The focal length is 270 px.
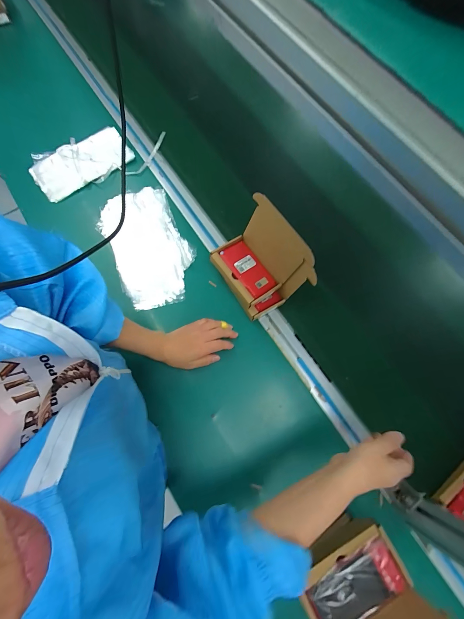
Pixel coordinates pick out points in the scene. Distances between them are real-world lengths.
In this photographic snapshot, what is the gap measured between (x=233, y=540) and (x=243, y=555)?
16 mm

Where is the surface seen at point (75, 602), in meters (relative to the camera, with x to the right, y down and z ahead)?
(-0.086, 0.161, 0.147)

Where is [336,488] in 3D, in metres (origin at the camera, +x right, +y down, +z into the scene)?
(0.121, 0.208, 0.310)

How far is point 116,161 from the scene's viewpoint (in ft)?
2.07

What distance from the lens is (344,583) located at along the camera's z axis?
34.6 cm

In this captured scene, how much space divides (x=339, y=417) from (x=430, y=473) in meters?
0.24

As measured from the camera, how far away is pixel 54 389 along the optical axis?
20.8cm

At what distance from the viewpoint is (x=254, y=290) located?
1.677 feet

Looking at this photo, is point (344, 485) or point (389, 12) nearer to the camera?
point (389, 12)

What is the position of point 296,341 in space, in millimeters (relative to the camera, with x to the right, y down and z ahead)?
(132, 65, 550)

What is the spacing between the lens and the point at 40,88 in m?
0.86

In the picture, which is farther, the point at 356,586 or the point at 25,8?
the point at 25,8

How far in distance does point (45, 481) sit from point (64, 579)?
51 millimetres

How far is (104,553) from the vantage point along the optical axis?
0.605ft

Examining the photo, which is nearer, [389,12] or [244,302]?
[389,12]

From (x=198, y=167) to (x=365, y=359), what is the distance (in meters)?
0.89

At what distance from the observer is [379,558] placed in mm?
357

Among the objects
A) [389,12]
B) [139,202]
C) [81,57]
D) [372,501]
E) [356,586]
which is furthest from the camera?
[81,57]

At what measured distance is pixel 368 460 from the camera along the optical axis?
0.33m

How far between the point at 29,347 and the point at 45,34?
1.13 metres

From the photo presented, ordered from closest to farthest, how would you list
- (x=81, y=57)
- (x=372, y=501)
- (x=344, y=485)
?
(x=344, y=485) → (x=372, y=501) → (x=81, y=57)

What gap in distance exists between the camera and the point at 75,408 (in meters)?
0.20

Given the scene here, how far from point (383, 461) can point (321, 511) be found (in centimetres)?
10.2
